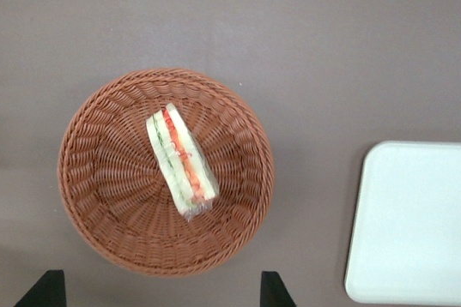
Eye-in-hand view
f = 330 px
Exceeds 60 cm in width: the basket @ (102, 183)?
no
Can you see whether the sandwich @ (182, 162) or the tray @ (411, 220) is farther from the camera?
the tray
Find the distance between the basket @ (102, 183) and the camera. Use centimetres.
49.9 cm
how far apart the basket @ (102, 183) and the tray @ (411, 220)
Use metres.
0.482 m
